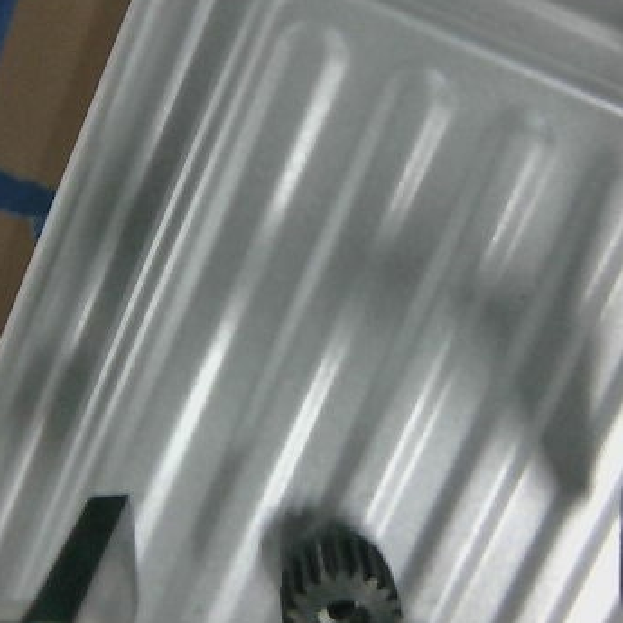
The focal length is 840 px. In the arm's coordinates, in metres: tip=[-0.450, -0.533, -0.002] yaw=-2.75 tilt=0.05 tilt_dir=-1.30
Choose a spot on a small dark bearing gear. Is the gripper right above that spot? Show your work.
Small dark bearing gear: pixel (333, 602)
Spot straight below the gripper: (372, 513)
Offset right in the image: about -0.008 m
Offset up in the image: about -0.011 m
Image right, in the arm's axes = (cos(yaw), sin(yaw)) = (cos(-2.75), sin(-2.75)) = (-0.924, -0.382)
Image up, in the arm's axes = (-sin(yaw), cos(yaw)) = (0.382, -0.924)
Move = offset right * image right + offset up * image up = -0.008 * (-0.924, -0.382) + (-0.011) * (0.382, -0.924) = (0.003, 0.013) m
Target = tip + move = (-0.450, -0.533) + (0.003, 0.013) = (-0.447, -0.520) m
Distance to move = sqrt(0.003^2 + 0.013^2) = 0.013 m
Lined up (within 0.02 m)? 0.013 < 0.02, so yes
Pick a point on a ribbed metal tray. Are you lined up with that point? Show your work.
Ribbed metal tray: pixel (452, 194)
Spot straight below the gripper: (372, 513)
Offset right in the image: about 0.015 m
Offset up in the image: about 0.061 m
Image right, in the arm's axes = (cos(yaw), sin(yaw)) = (cos(-2.75), sin(-2.75)) = (-0.924, -0.382)
Image up, in the arm's axes = (-sin(yaw), cos(yaw)) = (0.382, -0.924)
Move = offset right * image right + offset up * image up = 0.015 * (-0.924, -0.382) + 0.061 * (0.382, -0.924) = (0.009, -0.062) m
Target = tip + move = (-0.450, -0.533) + (0.009, -0.062) = (-0.441, -0.595) m
Distance to move = sqrt(0.009^2 + (-0.062)^2) = 0.063 m
Lined up (within 0.02 m)? 0.063 >= 0.02, so no
